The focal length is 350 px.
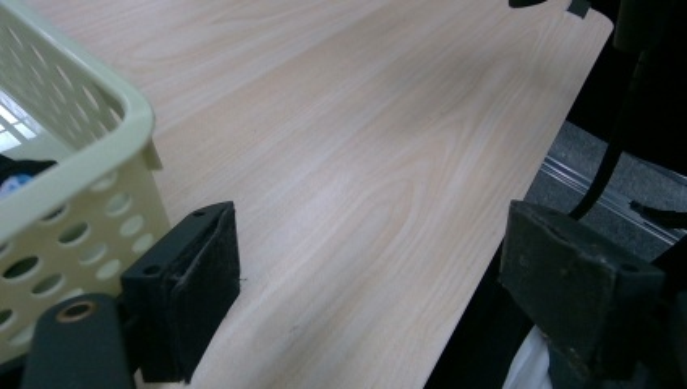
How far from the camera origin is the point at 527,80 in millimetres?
302

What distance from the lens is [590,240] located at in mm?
71

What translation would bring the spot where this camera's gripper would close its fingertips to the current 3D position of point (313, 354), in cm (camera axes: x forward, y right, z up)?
(3.6, -2.3, -6.2)

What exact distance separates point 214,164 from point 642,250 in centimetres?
125.4

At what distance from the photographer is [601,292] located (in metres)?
0.06

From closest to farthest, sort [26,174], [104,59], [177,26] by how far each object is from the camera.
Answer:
[26,174] < [104,59] < [177,26]

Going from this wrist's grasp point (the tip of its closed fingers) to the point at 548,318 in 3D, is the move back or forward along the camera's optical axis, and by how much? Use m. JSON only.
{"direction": "back", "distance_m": 0.037}

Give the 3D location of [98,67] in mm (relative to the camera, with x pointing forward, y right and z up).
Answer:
(109, -76, 40)

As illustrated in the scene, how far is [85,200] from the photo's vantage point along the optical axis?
101 mm

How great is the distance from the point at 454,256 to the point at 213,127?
0.16 m

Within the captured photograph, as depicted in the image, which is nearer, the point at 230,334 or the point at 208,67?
the point at 230,334

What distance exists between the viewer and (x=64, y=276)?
0.11 metres

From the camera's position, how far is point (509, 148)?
9.79 inches

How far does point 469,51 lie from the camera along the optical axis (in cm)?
31.5

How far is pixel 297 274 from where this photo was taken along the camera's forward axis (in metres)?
0.17

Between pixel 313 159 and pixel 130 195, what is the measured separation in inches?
4.34

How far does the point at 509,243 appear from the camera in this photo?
0.291ft

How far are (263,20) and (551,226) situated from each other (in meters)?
0.28

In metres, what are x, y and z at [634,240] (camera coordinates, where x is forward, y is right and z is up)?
(1.020, 0.858, -0.138)

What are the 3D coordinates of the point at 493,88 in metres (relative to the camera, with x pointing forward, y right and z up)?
(0.287, 0.125, 0.087)

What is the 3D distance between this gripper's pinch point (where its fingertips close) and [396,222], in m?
0.09

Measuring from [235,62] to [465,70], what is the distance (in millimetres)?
187

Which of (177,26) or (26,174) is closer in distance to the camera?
(26,174)

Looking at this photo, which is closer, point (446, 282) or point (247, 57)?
point (446, 282)

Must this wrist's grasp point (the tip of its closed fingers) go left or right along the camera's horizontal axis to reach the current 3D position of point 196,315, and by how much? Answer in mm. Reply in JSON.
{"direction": "left", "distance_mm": 39}

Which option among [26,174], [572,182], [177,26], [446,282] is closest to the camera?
[26,174]

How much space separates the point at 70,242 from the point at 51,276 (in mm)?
14
